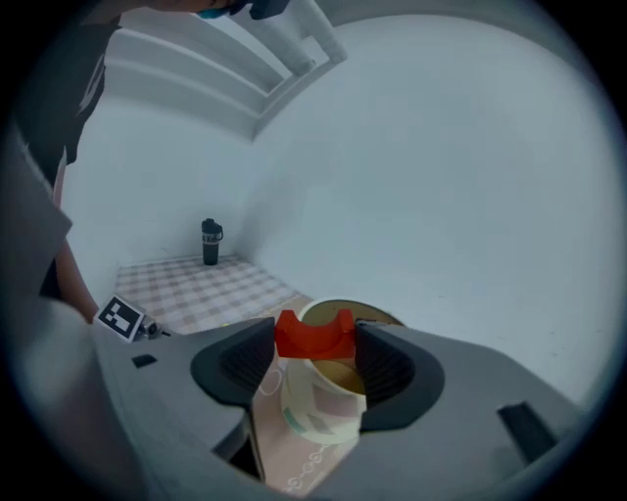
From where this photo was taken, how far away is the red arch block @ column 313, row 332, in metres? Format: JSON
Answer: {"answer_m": 0.099}
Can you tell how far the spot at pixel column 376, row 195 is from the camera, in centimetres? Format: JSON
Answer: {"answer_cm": 42.9}
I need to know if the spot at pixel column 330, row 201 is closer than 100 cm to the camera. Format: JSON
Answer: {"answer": true}
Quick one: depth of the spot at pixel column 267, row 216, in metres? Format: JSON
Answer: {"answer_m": 0.684}
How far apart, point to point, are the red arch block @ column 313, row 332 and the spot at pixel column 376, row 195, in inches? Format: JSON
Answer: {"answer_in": 17.5}
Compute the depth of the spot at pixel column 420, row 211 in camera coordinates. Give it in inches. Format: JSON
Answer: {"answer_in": 14.4}
